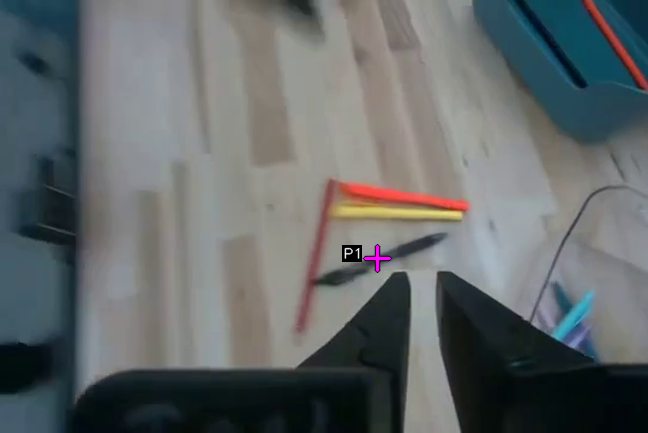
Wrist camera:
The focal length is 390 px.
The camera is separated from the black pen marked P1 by 393 mm.
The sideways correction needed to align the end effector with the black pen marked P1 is 18 mm left.
